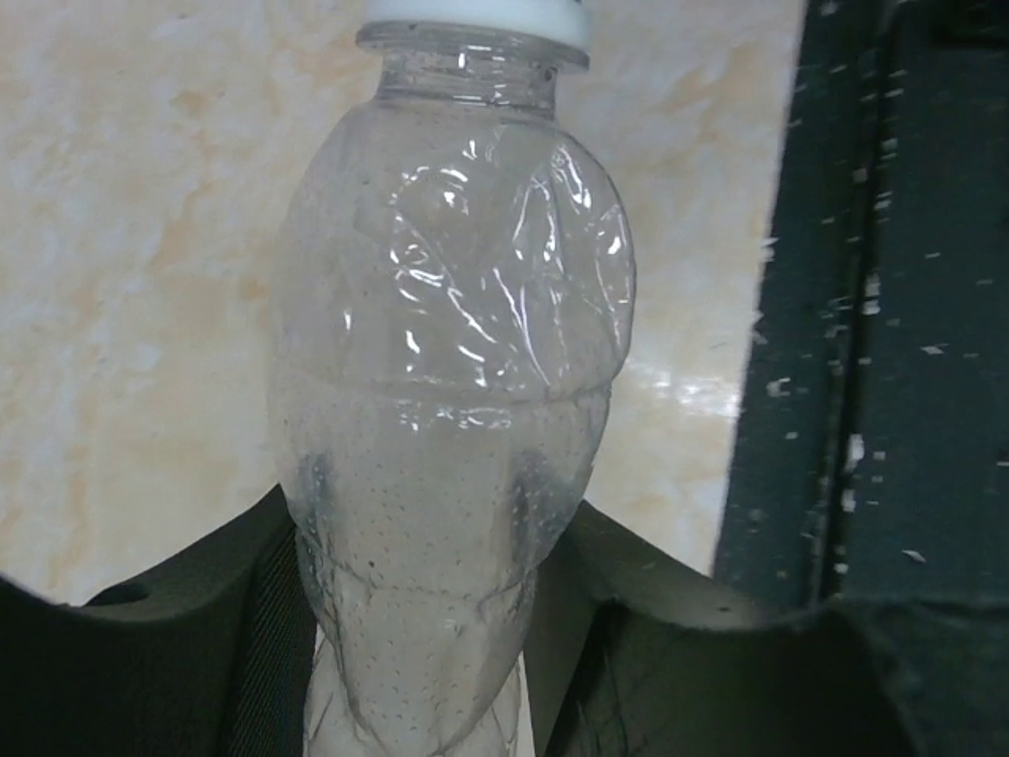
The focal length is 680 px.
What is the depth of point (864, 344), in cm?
26.1
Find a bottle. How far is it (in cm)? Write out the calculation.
Location: (454, 272)
Opposite edges: (270, 378), (612, 378)
Size in the image = 612 - 270 = 342 px
Actual size ≈ 4.8 cm
Depth = focal length * actual size / size in the image = 680 * 4.8 / 342 = 9.5 cm
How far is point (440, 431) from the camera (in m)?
0.087
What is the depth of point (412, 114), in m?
0.090
